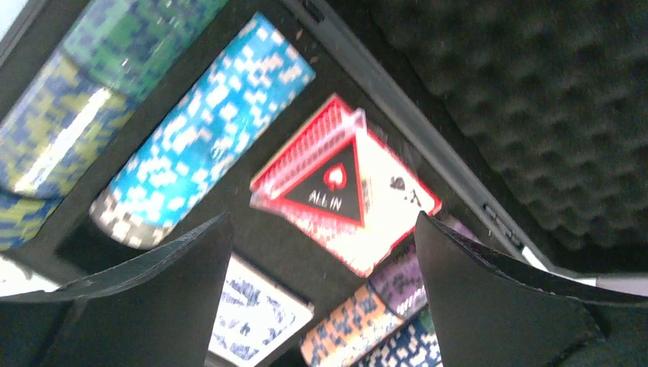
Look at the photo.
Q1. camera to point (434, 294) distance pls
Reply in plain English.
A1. From the viewpoint of this photo, point (434, 294) is 12.1 centimetres away.

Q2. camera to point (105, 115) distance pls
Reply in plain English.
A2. From the viewpoint of this photo, point (105, 115) is 14.9 centimetres away.

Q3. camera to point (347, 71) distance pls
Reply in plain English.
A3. From the viewpoint of this photo, point (347, 71) is 16.5 centimetres away.

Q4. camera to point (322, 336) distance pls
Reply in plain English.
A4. From the viewpoint of this photo, point (322, 336) is 22.0 centimetres away.

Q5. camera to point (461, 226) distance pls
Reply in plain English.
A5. From the viewpoint of this photo, point (461, 226) is 19.8 centimetres away.

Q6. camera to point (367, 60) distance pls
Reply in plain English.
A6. From the viewpoint of this photo, point (367, 60) is 16.1 centimetres away.

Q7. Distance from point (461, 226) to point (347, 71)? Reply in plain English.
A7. Point (347, 71) and point (461, 226) are 11.3 centimetres apart.

